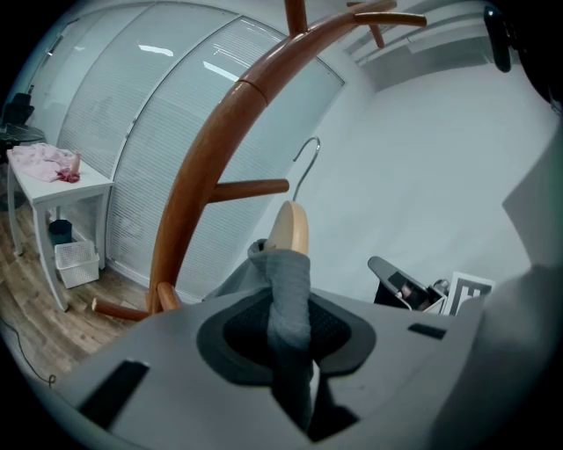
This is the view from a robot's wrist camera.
What depth would a depth sensor at the camera report for pixel x=386, y=214? 0.459 m
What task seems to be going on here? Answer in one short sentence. A piece of grey clothing on a hanger seems to be getting hung on, or taken off, a wooden coat rack.
Distance of pixel x=314, y=124 from the lens? 0.816 m
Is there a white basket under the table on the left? Yes, a white basket sits on the floor by the table on the left.
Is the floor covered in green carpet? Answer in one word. No
What is the distance between the camera and the garment located at x=286, y=280? 0.087 m
